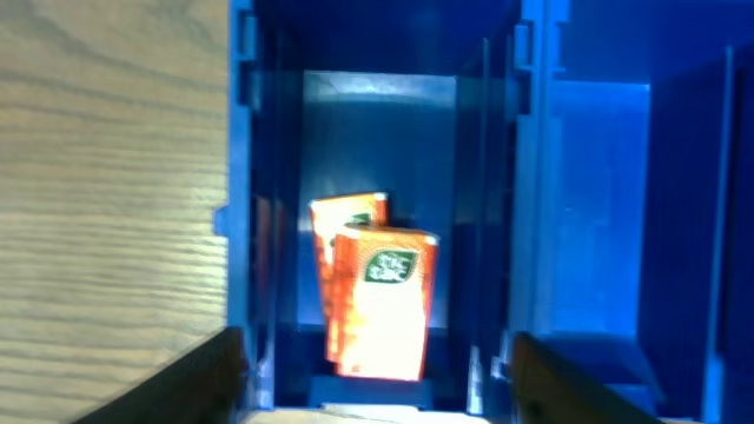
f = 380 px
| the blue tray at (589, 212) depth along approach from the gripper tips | 119 millimetres |
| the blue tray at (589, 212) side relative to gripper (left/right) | right |
